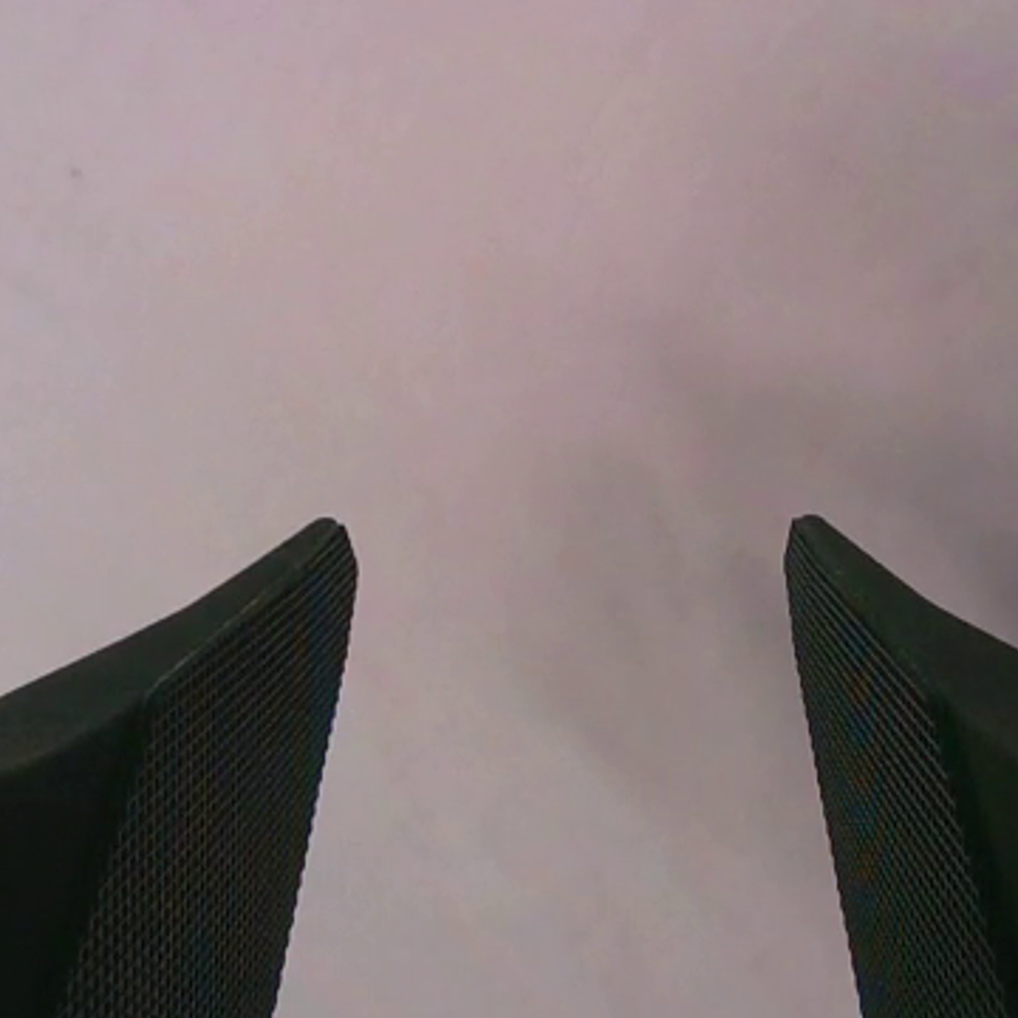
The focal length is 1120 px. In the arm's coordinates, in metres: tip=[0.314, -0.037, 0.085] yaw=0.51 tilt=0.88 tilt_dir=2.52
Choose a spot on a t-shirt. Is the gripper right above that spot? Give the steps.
T-shirt: at (578, 151)
Spot straight below the gripper: (754, 467)
Gap right in the picture ≈ -0.036 m
Gap up in the picture ≈ 0.060 m
Picture right, in the arm's axes = (cos(yaw), sin(yaw)) = (cos(0.51), sin(0.51)) = (0.873, 0.488)
Picture up, in the arm's axes = (-sin(yaw), cos(yaw)) = (-0.488, 0.873)
Move = gap right × picture right + gap up × picture up = -0.036 × (0.873, 0.488) + 0.060 × (-0.488, 0.873) = (-0.061, 0.035) m
New position = tip + move = (0.314, -0.037) + (-0.061, 0.035) = (0.253, -0.002) m
Length of the move = √((-0.061)² + 0.035²) = 0.070 m
Lined up (within 0.02 m)? 0.070 ≥ 0.02, so no
